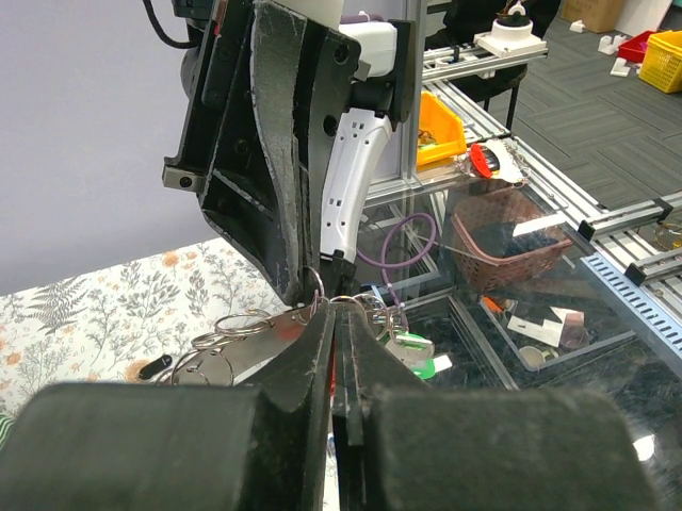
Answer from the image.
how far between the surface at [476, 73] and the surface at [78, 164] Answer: about 108.2 centimeters
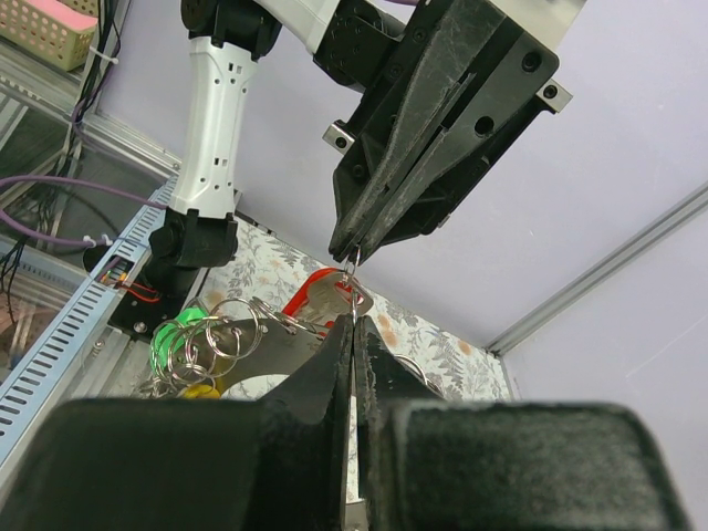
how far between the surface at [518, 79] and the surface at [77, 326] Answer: about 51.8 centimeters
